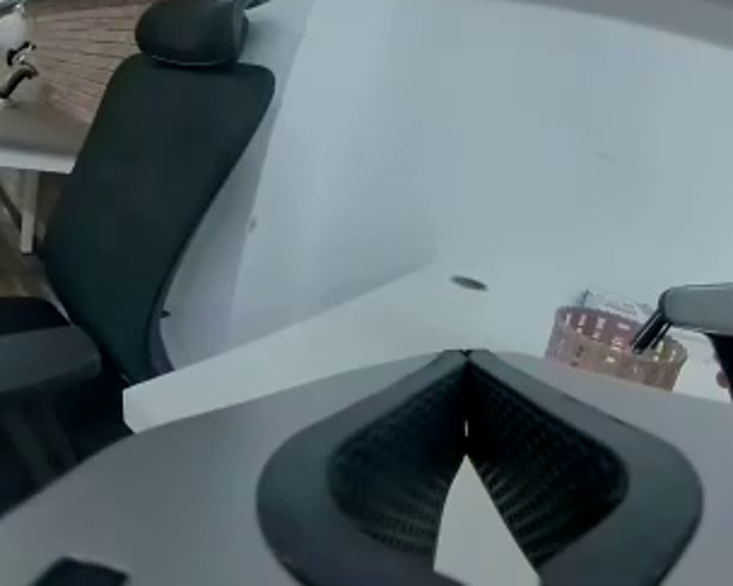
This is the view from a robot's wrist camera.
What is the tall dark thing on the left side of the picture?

It is a black office chair with a headrest.

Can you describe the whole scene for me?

The view looks past a dark and grey gripper toward a white desk against a pale wall or panel. A black office chair stands on the left, with part of a brick wall behind it, and a reddish-brown woven container sits on the right.

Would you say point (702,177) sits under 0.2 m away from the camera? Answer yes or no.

no

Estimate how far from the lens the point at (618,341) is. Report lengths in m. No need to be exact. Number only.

0.22

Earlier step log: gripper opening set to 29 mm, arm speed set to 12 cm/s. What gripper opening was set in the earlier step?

29 mm

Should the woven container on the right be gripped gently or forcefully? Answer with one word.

Gently

